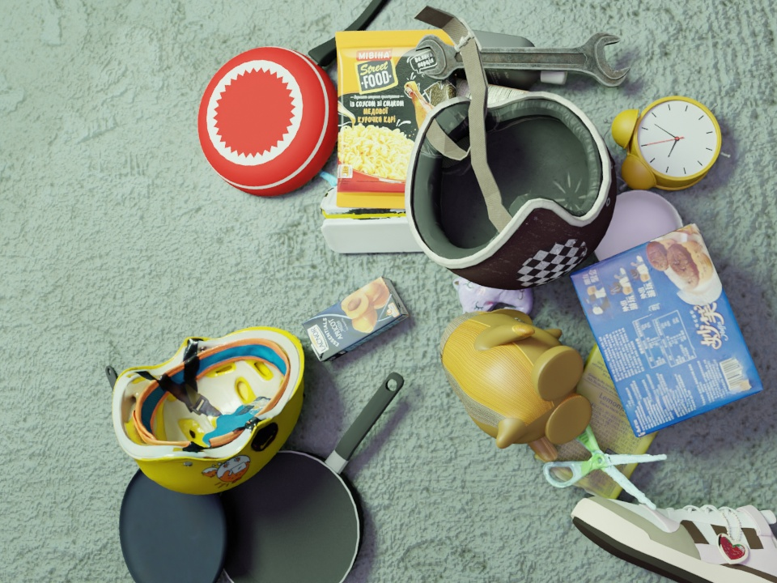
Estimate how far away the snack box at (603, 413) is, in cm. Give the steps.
Edges: (593, 346), (617, 497)
True span parallel to the image plane ≈ 19.2 cm
Apparent span = sqrt((617 - 593)^2 + (497 - 346)^2) = 153 px
Focal length ≈ 740 px
Distance from the camera = focal length * true span / apparent span = 740 * 19.2 / 153 = 92.9 cm
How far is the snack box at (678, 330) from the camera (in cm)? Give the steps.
Edges: (632, 248), (701, 414)
True span parallel to the image plane ≈ 20.9 cm
Apparent span = sqrt((701 - 632)^2 + (414 - 248)^2) = 180 px
Distance from the camera = focal length * true span / apparent span = 740 * 20.9 / 180 = 85.9 cm
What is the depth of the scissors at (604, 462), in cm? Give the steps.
Edges: (545, 479), (655, 504)
True span parallel to the image plane ≈ 13.2 cm
Apparent span = sqrt((655 - 545)^2 + (504 - 479)^2) = 113 px
Distance from the camera = focal length * true span / apparent span = 740 * 13.2 / 113 = 86.4 cm
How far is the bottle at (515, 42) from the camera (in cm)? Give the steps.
Edges: (475, 31), (565, 82)
True span parallel to the image plane ≈ 13.6 cm
Apparent span = sqrt((565 - 475)^2 + (82 - 31)^2) = 103 px
Distance from the camera = focal length * true span / apparent span = 740 * 13.6 / 103 = 97.7 cm
